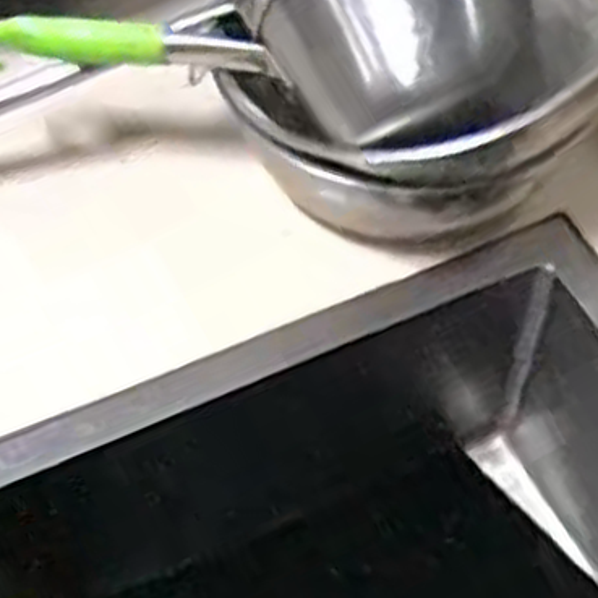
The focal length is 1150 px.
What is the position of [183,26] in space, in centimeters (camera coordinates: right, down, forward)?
(-6.4, -15.0, 64.8)

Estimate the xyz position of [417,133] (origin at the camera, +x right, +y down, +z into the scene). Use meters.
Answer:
(0.058, -0.080, 0.567)

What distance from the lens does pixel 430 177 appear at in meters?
0.58

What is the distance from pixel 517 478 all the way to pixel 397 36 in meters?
0.37

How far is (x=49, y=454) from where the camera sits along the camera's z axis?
58.8cm

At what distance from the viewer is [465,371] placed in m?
0.76

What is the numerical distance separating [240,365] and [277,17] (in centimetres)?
18.1

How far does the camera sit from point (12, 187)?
0.70m

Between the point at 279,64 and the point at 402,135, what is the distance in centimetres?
8.1

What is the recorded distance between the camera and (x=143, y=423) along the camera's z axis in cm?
59.8

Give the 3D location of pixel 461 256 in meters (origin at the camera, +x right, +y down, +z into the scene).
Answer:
(0.093, -0.024, 0.664)

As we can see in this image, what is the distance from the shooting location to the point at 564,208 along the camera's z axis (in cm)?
69.7

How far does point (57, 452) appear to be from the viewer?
589 millimetres

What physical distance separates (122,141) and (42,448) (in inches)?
8.57

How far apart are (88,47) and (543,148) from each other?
9.74 inches

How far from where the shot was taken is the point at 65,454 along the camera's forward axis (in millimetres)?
590

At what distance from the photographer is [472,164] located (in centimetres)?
57.1
